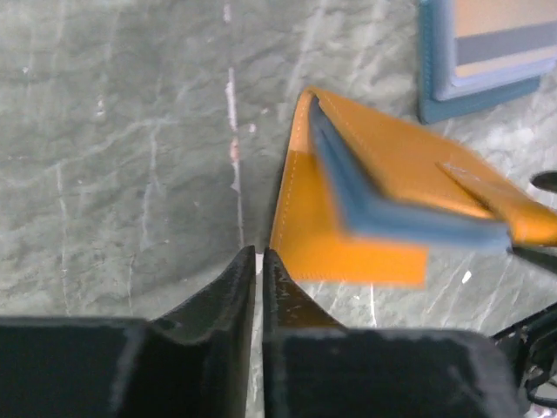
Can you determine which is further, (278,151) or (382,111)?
(382,111)

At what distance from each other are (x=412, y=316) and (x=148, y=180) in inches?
7.78

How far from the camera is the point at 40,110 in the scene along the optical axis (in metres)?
0.12

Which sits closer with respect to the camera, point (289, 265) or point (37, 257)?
point (37, 257)

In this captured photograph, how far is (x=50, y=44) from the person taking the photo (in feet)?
0.39

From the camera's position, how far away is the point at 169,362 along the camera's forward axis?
0.124 ft

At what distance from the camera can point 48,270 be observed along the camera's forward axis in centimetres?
13.7

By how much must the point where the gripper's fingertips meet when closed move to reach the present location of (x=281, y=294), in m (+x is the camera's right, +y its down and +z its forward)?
(0.008, 0.003, -0.055)

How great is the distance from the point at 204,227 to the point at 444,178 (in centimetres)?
9.9

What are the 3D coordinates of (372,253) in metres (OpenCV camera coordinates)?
(0.052, 0.025, 0.208)

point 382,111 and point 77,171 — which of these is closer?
point 77,171

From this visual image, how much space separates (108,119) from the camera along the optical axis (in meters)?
0.13

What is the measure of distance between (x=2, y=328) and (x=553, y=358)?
468mm

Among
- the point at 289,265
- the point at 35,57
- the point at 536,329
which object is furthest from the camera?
the point at 536,329

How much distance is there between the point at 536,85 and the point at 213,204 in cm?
21.8

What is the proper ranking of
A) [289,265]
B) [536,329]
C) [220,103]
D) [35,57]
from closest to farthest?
1. [35,57]
2. [220,103]
3. [289,265]
4. [536,329]

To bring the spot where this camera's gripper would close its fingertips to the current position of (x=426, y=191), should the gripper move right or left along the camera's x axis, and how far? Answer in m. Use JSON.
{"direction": "right", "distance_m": 0.059}

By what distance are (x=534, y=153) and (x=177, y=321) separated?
0.930 ft

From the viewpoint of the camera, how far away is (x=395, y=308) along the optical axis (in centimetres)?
24.3

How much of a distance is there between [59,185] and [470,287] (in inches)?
10.75

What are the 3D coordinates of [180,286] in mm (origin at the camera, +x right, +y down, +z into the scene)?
(-43, 34, 165)

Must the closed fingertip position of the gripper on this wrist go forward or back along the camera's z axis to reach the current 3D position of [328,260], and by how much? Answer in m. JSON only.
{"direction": "forward", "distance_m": 0.046}

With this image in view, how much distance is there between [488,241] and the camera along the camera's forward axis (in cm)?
12.9

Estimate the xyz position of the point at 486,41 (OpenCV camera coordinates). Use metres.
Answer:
(0.103, -0.083, 0.186)

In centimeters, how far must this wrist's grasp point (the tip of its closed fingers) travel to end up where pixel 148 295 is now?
5.3

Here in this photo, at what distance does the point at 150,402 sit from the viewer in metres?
0.03

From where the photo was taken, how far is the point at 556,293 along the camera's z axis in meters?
0.35
